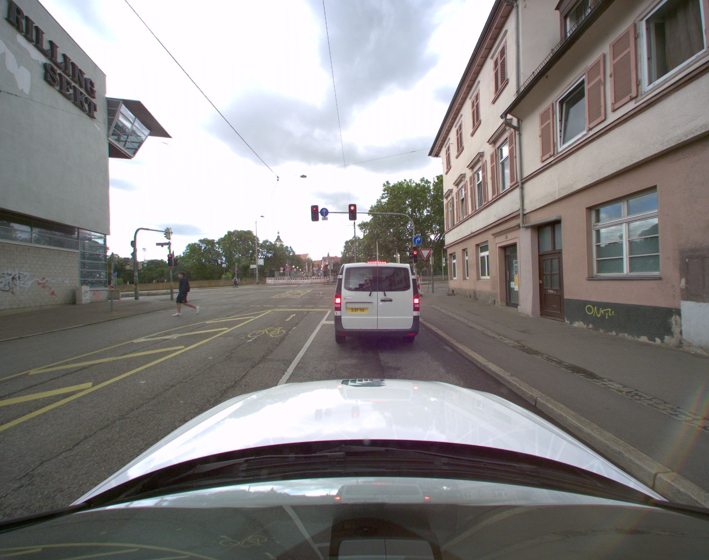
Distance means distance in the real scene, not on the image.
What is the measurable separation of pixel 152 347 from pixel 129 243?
20.6 metres

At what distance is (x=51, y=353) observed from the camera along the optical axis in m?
5.84

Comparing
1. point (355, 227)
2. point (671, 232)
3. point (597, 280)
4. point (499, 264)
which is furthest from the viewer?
point (355, 227)

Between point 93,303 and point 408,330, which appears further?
point 93,303

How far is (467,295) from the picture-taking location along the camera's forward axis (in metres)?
15.5

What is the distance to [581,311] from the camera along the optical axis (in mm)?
7057

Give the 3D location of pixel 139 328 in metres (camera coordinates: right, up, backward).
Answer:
(-7.06, -1.58, -8.51)

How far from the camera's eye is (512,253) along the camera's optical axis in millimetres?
11389

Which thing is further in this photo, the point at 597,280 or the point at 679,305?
the point at 597,280

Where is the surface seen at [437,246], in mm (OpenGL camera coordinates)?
(14424, 5907, -49162)

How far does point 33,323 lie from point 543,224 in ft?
62.9

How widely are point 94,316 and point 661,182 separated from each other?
19264 mm

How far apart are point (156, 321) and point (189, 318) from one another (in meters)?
1.04

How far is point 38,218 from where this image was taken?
43.6 ft

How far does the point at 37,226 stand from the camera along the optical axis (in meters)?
14.2

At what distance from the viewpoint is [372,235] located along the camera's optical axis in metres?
43.9

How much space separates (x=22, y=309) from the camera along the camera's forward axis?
43.7ft

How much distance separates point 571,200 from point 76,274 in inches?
1004

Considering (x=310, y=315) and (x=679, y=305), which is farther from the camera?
(x=310, y=315)

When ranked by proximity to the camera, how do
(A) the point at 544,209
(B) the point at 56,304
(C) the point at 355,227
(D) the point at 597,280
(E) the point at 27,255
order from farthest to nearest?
(C) the point at 355,227
(B) the point at 56,304
(E) the point at 27,255
(A) the point at 544,209
(D) the point at 597,280

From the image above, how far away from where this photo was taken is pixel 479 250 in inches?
549

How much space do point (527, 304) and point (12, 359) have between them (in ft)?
44.5

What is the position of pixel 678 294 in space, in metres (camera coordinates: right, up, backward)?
(5.87, -0.29, -4.88)
